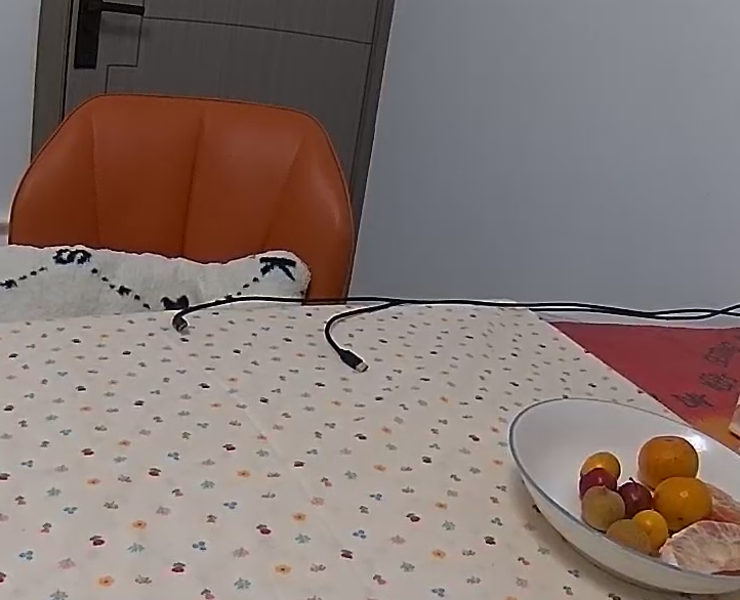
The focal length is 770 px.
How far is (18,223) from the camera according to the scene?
0.964 m

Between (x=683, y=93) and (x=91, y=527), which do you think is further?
(x=683, y=93)

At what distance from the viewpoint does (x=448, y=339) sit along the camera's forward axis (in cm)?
72.0

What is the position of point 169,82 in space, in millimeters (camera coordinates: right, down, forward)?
(-465, -542, 1759)

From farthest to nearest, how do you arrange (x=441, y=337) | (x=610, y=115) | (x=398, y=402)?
(x=610, y=115) → (x=441, y=337) → (x=398, y=402)

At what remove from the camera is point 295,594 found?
0.344 metres

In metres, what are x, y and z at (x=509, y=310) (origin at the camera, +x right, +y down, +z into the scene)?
(0.155, 0.009, 0.840)

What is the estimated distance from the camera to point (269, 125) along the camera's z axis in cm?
109.5

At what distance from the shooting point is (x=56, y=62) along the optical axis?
1.607 meters

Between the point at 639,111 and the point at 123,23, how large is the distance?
1.140m

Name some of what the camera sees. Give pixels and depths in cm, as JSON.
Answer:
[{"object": "orange chair", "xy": [177, 187], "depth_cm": 107.8}, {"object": "white bowl", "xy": [558, 433], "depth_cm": 50.9}]

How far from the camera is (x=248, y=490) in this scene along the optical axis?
0.420 metres

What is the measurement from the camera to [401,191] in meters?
1.950

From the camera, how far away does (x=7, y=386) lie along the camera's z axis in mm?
491

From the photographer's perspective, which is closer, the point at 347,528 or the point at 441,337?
the point at 347,528

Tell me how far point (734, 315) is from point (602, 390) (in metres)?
0.591

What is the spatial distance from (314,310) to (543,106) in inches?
38.10

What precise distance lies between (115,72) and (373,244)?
2.675 ft
